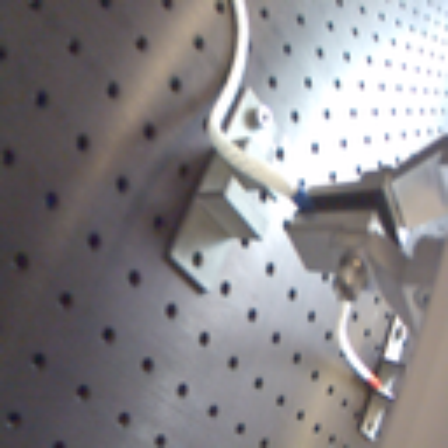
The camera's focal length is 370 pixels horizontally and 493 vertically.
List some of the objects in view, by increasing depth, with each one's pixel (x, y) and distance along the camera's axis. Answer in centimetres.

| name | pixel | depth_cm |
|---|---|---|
| silver metal bracket | [225, 208] | 18.1 |
| small metal plate | [372, 421] | 30.9 |
| silver metal bracket | [390, 365] | 30.9 |
| small metal plate | [397, 337] | 33.4 |

